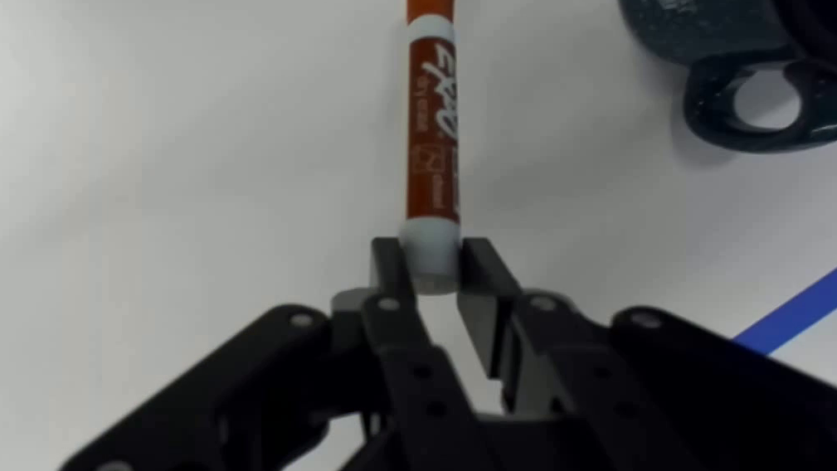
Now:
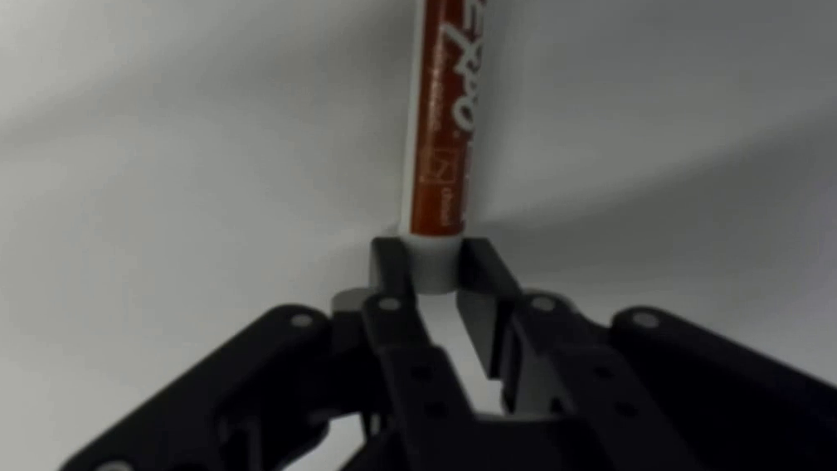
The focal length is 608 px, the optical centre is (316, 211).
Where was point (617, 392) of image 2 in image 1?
on the gripper
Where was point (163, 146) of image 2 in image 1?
[245, 248]
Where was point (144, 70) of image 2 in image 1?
[230, 208]
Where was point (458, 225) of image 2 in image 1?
moved
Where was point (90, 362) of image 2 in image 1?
hidden
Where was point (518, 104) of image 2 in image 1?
hidden
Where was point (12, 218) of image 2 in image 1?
[163, 304]
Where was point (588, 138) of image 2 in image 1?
[484, 199]
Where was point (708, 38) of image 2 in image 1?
[537, 134]
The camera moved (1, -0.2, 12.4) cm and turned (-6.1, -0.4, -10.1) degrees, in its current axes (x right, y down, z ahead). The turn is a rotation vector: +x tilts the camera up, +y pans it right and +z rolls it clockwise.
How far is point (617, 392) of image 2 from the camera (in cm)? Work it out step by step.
Match in image 1: it moves with the camera, so can't triangulate
Estimated depth ≈ 9.3 cm
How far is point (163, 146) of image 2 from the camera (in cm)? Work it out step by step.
Match in image 1: (245, 248)
Lens distortion: small
Corrected for the turn = (245, 248) rotated by (6.1, 0.4, 10.1) degrees = (250, 171)
Shift in x = 250 - 163 = 87 px
Pixels from centre = 250 - 316 = -66 px
Depth = (focal length * move right - pixels from centre * move ahead) / shift = (608 * 1 - (-66) * 12.4) / 87 = (608 - (-818.4)) / 87 = 1426.4 / 87 = 16.4 cm
